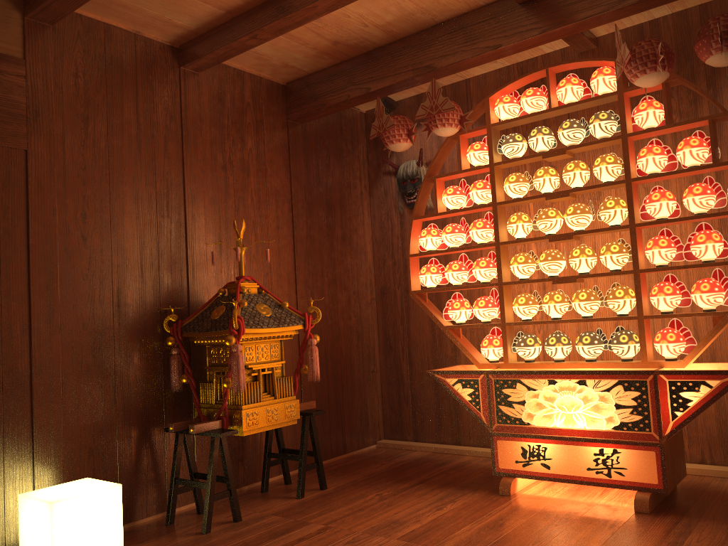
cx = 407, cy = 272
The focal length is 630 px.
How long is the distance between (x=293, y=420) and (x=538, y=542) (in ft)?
4.68

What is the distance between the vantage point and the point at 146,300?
10.6 feet

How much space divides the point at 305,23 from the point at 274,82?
1.07 m

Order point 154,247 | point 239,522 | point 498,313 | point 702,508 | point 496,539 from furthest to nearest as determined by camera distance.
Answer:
point 498,313 > point 154,247 > point 239,522 > point 702,508 > point 496,539

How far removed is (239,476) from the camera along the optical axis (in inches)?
142

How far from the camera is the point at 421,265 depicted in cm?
451

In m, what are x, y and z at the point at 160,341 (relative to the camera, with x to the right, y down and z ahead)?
(-1.29, 0.36, 3.28)

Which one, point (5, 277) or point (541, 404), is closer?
point (5, 277)

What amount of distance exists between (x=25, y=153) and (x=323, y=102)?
174cm

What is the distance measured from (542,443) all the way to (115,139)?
104 inches

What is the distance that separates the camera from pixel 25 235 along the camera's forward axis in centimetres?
281

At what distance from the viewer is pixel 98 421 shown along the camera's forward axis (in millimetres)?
2987

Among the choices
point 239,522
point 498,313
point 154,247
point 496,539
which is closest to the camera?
point 496,539

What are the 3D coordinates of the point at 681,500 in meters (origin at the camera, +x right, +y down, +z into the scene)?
(1.27, 1.06, 2.92)

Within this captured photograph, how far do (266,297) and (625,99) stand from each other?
2.09 meters

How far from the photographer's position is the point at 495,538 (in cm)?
258

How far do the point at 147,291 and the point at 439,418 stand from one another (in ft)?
7.05

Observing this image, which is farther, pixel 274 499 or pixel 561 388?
pixel 274 499

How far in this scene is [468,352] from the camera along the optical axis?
3.54 m

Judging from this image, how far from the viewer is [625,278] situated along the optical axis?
12.0ft

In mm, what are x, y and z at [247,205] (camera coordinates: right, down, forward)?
(-979, -410, 3838)

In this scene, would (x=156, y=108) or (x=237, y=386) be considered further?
(x=156, y=108)

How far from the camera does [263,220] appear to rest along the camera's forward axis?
3.93 meters
